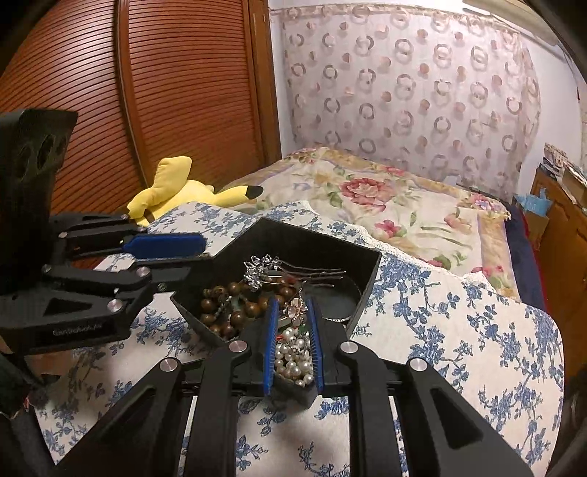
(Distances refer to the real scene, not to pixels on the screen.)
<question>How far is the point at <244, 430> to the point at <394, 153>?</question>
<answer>2047 mm.</answer>
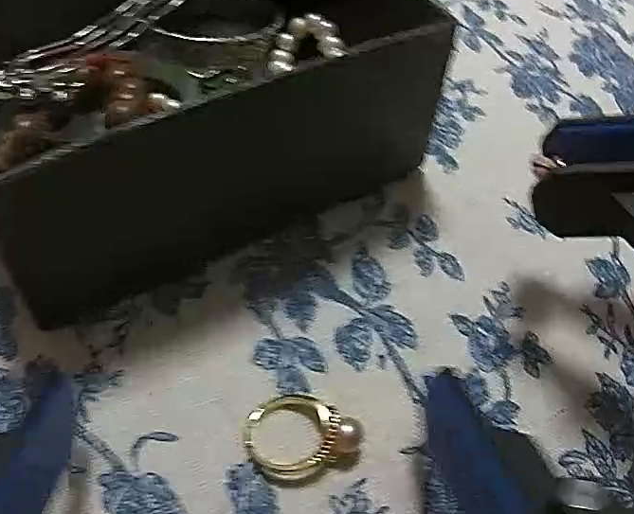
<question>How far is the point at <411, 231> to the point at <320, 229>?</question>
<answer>28 mm.</answer>
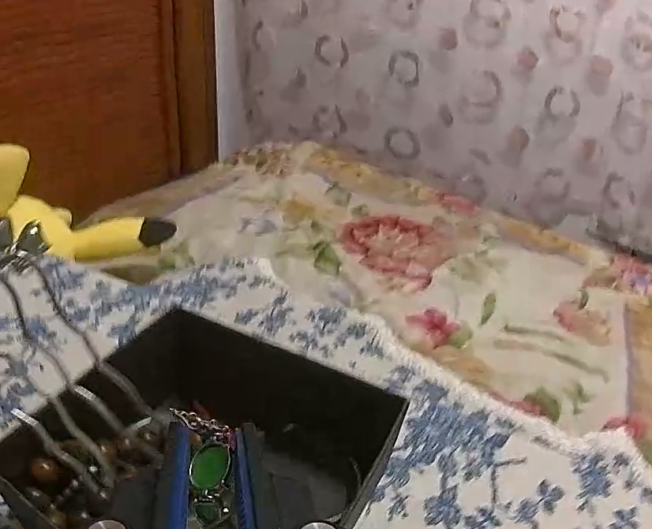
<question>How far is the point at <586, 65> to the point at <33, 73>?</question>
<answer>1801 mm.</answer>
